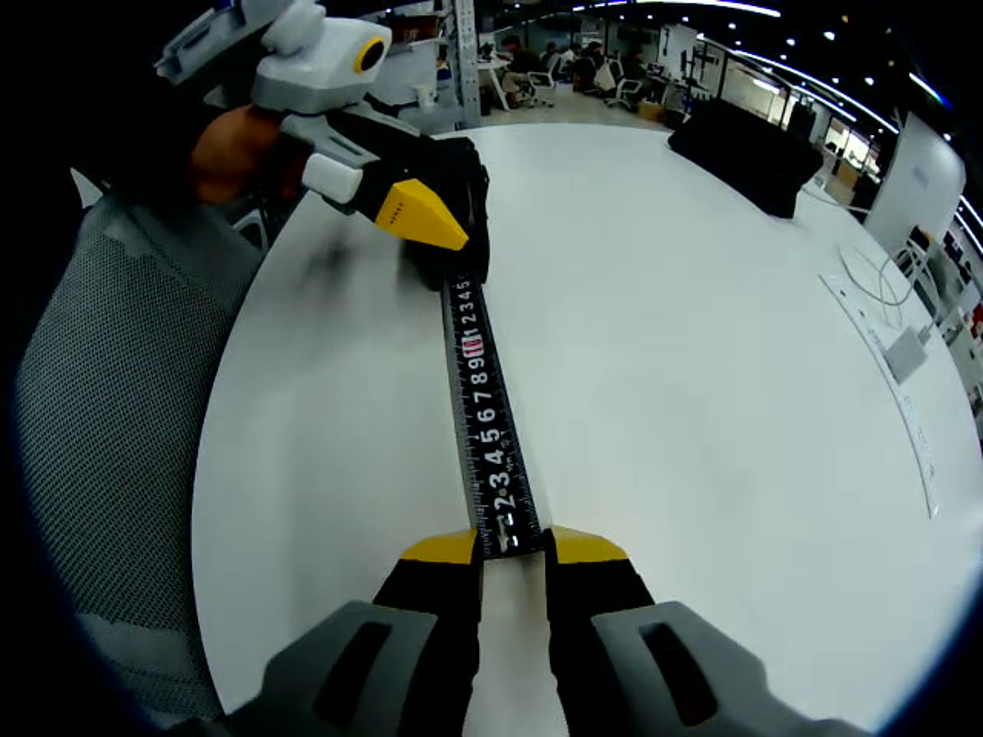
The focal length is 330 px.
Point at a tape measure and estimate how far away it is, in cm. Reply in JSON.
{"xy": [496, 482], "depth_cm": 12.2}
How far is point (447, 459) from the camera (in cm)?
14.4
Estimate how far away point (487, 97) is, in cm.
314.7
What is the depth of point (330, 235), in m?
0.26
